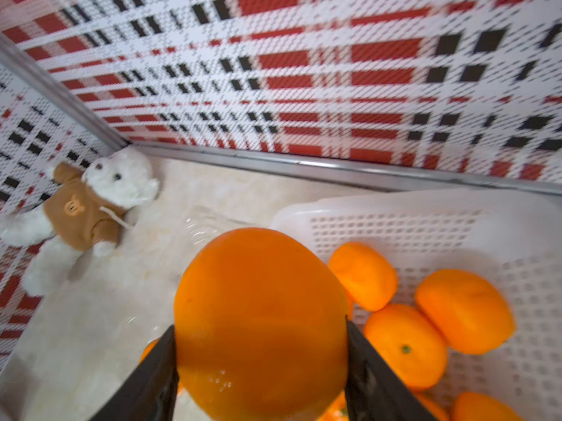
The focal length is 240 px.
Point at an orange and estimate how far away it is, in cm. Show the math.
Pixel: (261, 303)
Edges: (174, 324), (346, 324)
Size in the image = 346 - 174 = 172 px
True size ≈ 6.5 cm
Depth = focal length * true size / size in the image = 240 * 6.5 / 172 = 9.1 cm
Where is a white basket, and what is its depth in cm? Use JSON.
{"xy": [502, 234], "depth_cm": 23.3}
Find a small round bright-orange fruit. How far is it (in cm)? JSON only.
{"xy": [401, 334], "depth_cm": 24.4}
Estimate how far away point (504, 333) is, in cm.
21.3
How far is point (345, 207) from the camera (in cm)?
27.2
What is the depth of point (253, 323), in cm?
8.1
